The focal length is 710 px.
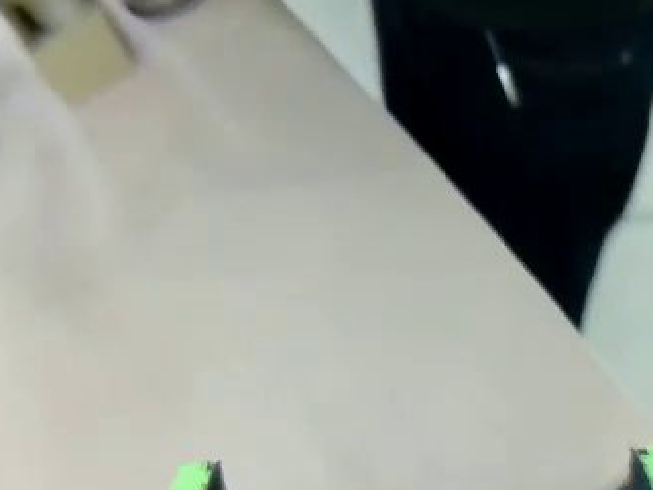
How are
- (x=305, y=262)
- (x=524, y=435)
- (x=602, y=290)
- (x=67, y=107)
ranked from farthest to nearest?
(x=602, y=290)
(x=67, y=107)
(x=305, y=262)
(x=524, y=435)

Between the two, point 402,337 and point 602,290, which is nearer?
point 402,337

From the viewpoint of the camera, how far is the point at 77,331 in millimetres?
585

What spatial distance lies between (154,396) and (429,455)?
22.0 centimetres

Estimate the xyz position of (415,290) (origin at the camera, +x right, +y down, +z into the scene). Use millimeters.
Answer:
(70, 35, 558)

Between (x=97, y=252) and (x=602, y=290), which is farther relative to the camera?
(x=602, y=290)

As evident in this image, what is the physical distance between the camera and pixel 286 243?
23.31 inches

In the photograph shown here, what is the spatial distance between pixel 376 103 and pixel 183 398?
309 mm

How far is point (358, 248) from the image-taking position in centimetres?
58.1

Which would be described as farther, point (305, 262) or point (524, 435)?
point (305, 262)

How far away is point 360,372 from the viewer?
1.754 ft

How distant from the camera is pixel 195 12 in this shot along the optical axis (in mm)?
726

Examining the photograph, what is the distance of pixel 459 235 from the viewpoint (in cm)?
57.4

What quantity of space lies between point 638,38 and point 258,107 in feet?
1.138

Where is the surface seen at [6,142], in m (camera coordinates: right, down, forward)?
(-0.333, -0.108, 0.691)

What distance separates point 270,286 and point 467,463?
0.209 m

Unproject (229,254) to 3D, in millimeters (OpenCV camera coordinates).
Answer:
(-81, 8, 595)

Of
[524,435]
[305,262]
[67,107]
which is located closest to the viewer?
[524,435]

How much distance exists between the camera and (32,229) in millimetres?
638

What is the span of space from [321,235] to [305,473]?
194mm

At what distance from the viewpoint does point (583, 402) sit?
0.500m

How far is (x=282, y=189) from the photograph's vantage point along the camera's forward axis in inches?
24.22

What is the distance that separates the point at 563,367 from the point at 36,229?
1.575ft
